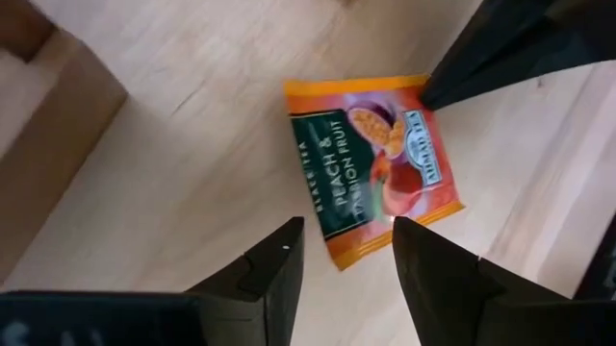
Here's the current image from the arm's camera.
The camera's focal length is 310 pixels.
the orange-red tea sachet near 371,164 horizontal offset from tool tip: Right 0.6 inches.
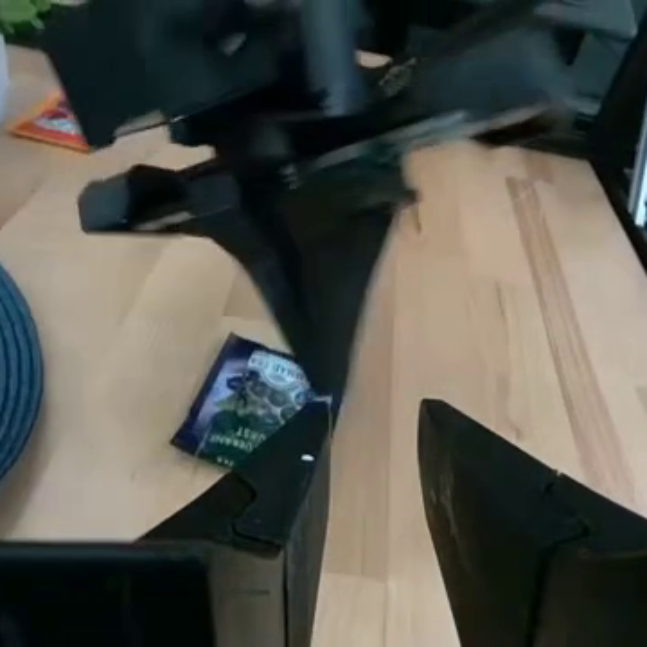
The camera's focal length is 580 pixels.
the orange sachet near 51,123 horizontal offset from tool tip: Left 8.4 inches.
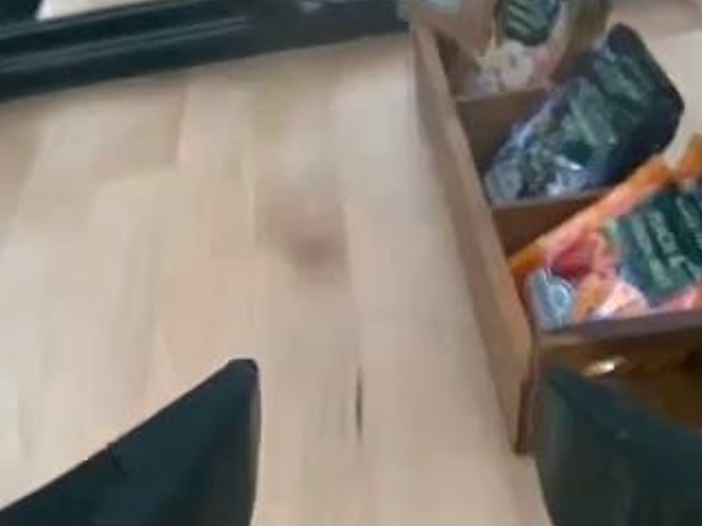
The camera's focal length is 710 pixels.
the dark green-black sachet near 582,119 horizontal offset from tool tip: Right 3.7 inches.
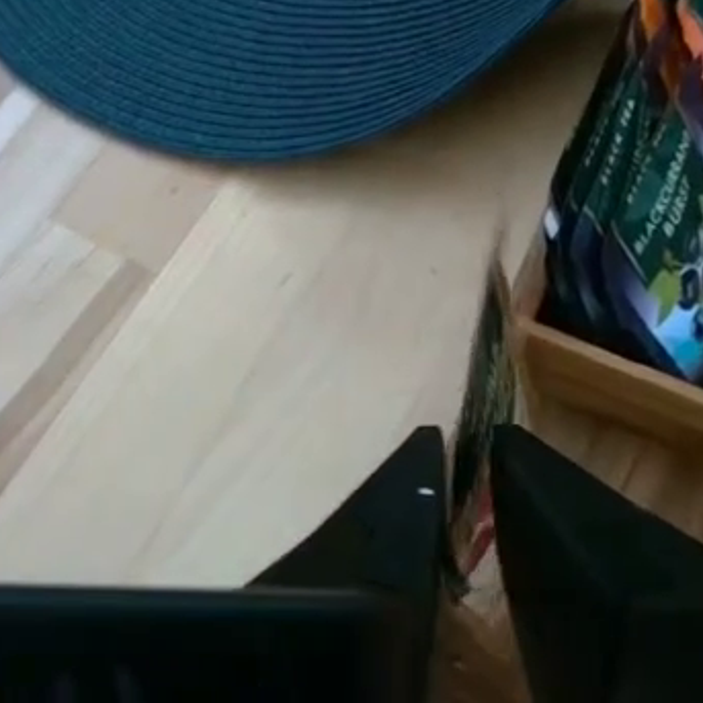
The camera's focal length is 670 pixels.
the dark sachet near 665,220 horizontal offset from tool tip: Right 2.3 inches.
